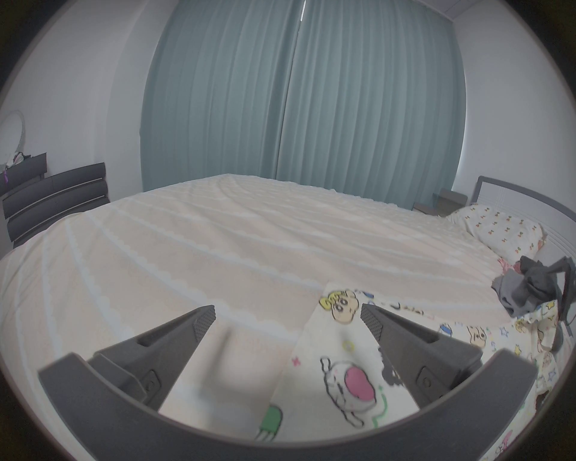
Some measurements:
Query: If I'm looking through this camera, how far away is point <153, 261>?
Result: 0.171 meters
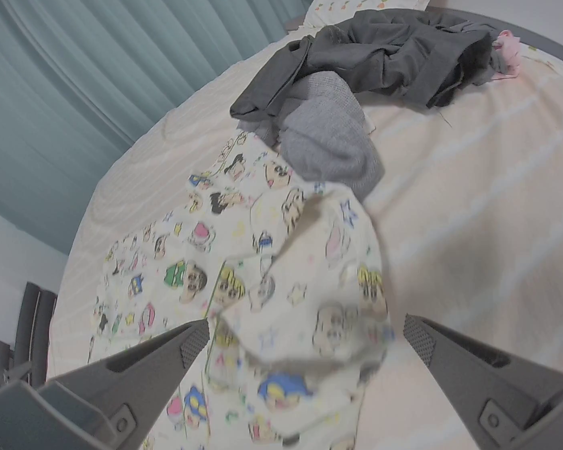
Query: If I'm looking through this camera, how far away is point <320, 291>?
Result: 0.191 meters
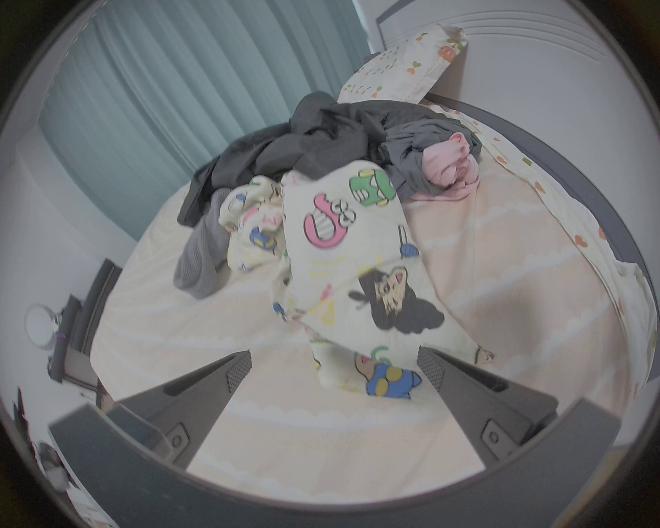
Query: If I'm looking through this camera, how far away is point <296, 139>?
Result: 0.184 meters
